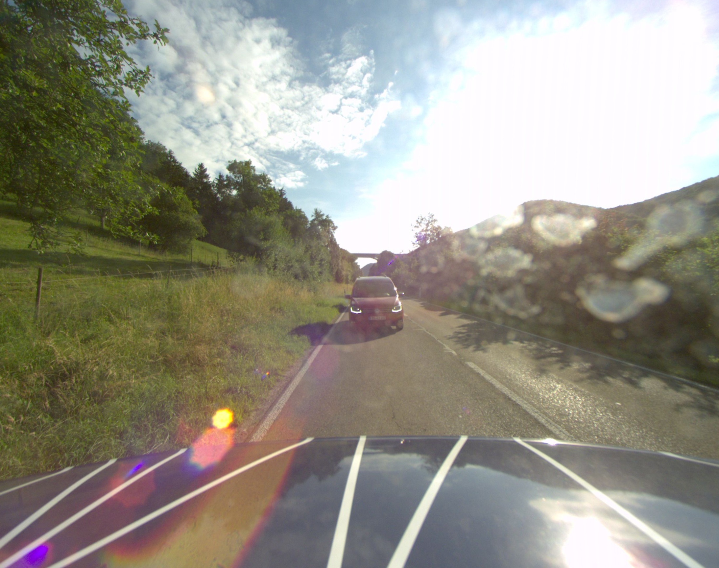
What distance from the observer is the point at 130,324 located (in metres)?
6.73

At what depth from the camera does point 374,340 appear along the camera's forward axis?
858 cm

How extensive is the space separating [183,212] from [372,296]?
828 cm

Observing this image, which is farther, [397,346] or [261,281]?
[261,281]

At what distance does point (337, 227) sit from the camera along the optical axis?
5585cm

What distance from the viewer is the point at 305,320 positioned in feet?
38.0

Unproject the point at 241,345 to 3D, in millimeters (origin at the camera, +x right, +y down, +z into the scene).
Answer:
(-2563, 1347, 6523)

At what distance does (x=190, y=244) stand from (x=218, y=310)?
3352 cm

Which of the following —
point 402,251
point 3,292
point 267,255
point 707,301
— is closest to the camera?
point 707,301

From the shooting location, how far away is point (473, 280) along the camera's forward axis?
23660 millimetres

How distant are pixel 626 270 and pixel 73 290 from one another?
18322mm

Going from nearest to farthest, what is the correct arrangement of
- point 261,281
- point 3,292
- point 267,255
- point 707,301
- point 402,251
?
point 707,301 < point 3,292 < point 261,281 < point 267,255 < point 402,251

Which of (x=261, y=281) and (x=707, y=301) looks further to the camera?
(x=261, y=281)

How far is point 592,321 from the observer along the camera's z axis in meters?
10.3

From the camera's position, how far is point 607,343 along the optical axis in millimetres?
9157

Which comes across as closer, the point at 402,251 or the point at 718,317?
the point at 718,317

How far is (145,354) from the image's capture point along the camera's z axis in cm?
510

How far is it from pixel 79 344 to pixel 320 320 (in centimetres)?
756

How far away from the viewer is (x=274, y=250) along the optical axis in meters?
19.8

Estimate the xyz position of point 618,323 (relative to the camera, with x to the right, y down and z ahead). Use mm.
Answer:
(8090, 1225, 9214)

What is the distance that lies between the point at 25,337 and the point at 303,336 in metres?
5.66

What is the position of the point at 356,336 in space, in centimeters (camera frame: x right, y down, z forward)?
(-9, 164, 929)

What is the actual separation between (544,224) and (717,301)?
309 inches
